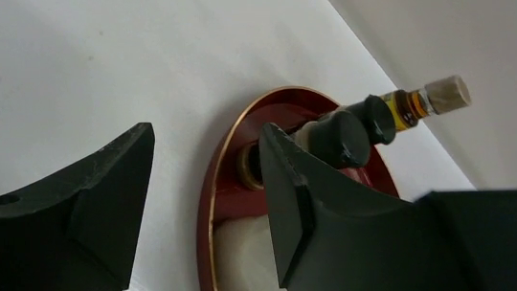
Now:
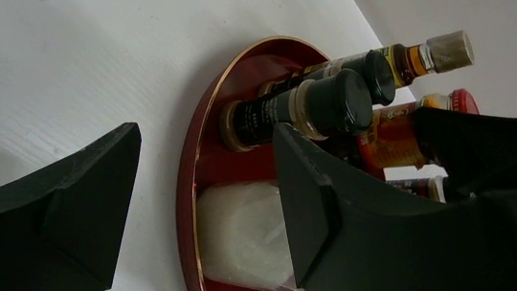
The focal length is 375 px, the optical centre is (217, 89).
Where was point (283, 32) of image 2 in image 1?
[297, 82]
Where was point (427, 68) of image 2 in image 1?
[428, 111]
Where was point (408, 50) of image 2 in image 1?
[409, 95]
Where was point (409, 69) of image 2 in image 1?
[412, 112]
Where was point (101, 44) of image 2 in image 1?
[135, 94]
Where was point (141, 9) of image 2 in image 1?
[168, 65]
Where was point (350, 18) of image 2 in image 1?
[367, 69]
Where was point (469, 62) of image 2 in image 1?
[464, 103]
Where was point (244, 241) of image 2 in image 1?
[255, 266]
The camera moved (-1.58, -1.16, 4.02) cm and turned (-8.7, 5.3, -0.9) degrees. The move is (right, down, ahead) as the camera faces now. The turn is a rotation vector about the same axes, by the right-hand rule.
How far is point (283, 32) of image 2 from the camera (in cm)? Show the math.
In image 1: (297, 82)
Lens distortion: small
Without the rotation = (297, 82) rotated by (8.7, -5.3, 0.9) degrees = (263, 26)
Disparity in x = 263 − 283 = -20 px
Pixels from centre = 263 − 217 = 46 px
Depth = (focal length × move right − pixels from centre × move ahead) ÷ disparity = (375 × (-1.58) − 46 × 4.02) ÷ (-20) = (-592.5 − 184.92) ÷ (-20) = -777.42 ÷ (-20) = 38.9 cm
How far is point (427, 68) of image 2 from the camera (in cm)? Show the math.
In image 1: (428, 111)
Lens distortion: small
Without the rotation = (428, 111) rotated by (8.7, -5.3, 0.9) degrees = (385, 57)
Disparity in x = 385 − 427 = -42 px
Pixels from centre = 385 − 217 = 168 px
Depth = (focal length × move right − pixels from centre × move ahead) ÷ disparity = (375 × (-1.58) − 168 × 4.02) ÷ (-42) = (-592.5 − 675.36) ÷ (-42) = -1267.86 ÷ (-42) = 30.2 cm
